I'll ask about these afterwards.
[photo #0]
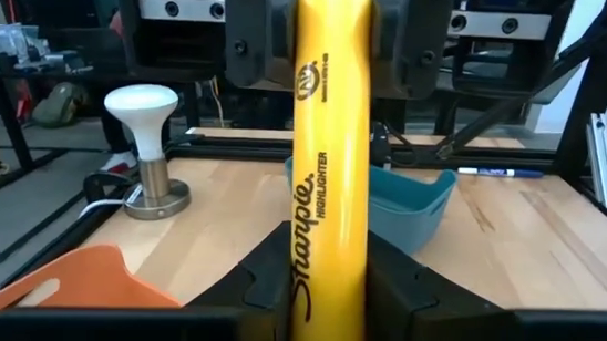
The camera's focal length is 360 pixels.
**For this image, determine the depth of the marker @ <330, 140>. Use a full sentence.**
The camera is separated from the marker @ <330, 140> by 0.081 metres.

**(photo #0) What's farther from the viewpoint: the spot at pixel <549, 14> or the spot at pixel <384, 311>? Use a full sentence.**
Of the spot at pixel <549, 14> and the spot at pixel <384, 311>, the more distant from the viewpoint is the spot at pixel <549, 14>.

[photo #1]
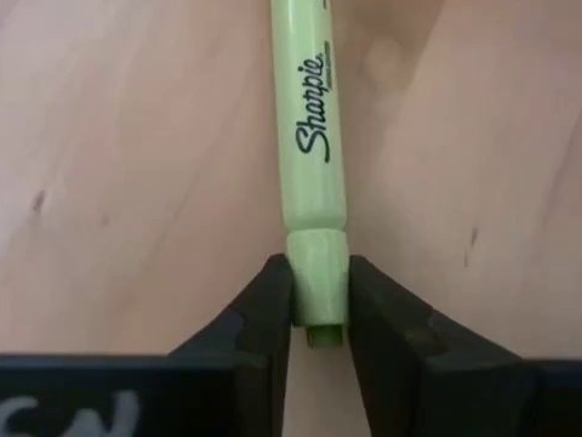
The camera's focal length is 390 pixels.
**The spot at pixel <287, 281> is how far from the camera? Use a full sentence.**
The depth of the spot at pixel <287, 281> is 0.089 metres.

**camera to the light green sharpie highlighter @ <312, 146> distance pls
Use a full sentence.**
Seen from the camera, the light green sharpie highlighter @ <312, 146> lies at a depth of 0.103 metres.

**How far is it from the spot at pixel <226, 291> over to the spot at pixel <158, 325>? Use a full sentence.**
The spot at pixel <226, 291> and the spot at pixel <158, 325> are 0.022 metres apart.

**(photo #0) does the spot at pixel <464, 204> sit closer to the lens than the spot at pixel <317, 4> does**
no

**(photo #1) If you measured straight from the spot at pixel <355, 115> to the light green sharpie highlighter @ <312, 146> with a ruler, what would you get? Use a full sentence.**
The spot at pixel <355, 115> and the light green sharpie highlighter @ <312, 146> sit about 0.024 metres from each other.

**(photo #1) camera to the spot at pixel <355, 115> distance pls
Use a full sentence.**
From the lens, the spot at pixel <355, 115> is about 0.119 metres away.

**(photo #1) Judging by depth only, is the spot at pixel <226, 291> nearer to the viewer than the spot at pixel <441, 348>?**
no

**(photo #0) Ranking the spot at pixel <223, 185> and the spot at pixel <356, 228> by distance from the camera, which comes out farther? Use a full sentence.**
Of the spot at pixel <223, 185> and the spot at pixel <356, 228>, the one sitting further away is the spot at pixel <223, 185>.

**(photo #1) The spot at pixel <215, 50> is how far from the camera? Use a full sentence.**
The z-distance from the camera to the spot at pixel <215, 50> is 0.127 metres.

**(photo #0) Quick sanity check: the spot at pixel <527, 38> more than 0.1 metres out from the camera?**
yes

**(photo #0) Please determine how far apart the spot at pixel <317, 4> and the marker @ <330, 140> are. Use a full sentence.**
A straight line from the spot at pixel <317, 4> to the marker @ <330, 140> would be 0.032 metres long.

